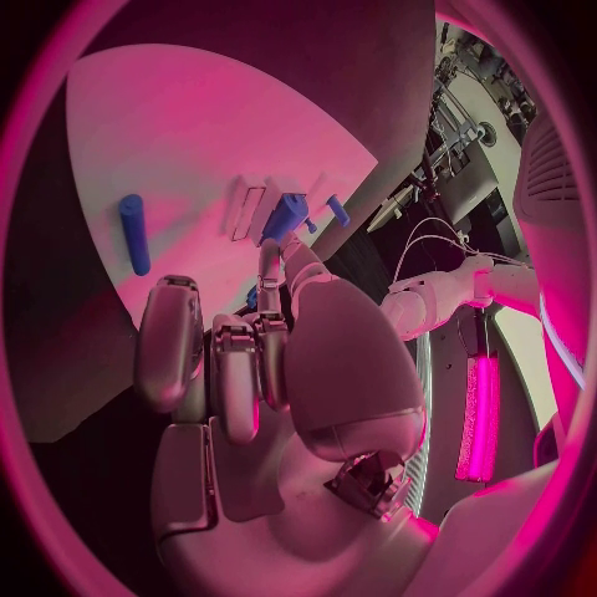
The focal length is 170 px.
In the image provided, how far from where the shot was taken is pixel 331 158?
16.8 cm

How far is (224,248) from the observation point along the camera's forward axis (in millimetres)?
175

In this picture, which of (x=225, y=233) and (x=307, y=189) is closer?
(x=225, y=233)

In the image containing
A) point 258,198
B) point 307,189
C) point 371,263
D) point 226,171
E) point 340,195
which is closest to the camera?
point 226,171

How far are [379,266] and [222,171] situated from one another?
2542mm

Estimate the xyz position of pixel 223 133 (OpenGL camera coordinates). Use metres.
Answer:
(-0.043, 0.080, -0.078)

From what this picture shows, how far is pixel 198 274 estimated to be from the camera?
17.3 centimetres

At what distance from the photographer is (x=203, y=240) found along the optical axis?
0.140 metres

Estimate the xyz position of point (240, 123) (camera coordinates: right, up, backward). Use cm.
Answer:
(-3.3, 8.7, -7.9)

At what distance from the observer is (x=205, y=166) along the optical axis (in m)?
0.087

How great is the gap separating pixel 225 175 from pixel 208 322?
0.868 ft

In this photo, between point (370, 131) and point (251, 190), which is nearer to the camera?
point (251, 190)

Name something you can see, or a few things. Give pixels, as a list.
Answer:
- slim blue peg (133, 231)

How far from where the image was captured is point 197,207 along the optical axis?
107 mm

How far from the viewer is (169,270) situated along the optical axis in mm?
132

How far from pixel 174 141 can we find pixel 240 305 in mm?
341

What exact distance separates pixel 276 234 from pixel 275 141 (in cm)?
7.5

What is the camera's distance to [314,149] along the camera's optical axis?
140mm
